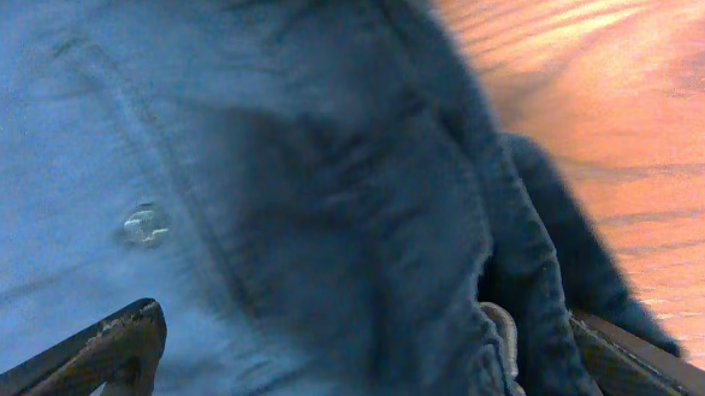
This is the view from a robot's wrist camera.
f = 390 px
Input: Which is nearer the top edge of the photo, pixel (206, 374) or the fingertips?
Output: The fingertips are nearer the top of the photo than pixel (206, 374).
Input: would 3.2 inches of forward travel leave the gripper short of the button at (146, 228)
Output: no
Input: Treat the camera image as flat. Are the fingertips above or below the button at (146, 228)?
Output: In the camera image, the fingertips are below the button at (146, 228).
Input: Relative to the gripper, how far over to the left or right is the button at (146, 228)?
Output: Roughly 7.3 centimeters left for the button at (146, 228).
